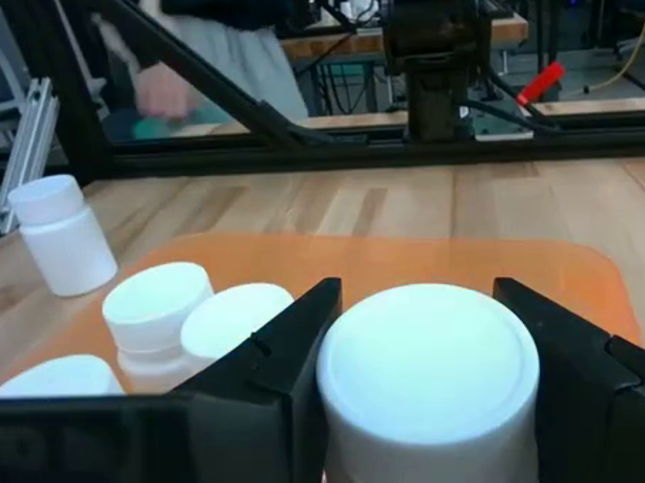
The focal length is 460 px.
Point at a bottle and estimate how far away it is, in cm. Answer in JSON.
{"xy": [63, 235], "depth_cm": 27.7}
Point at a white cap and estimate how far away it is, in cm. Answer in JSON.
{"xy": [151, 303], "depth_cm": 15.2}
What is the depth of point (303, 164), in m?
0.44
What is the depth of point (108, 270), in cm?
30.5
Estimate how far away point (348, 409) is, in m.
0.07
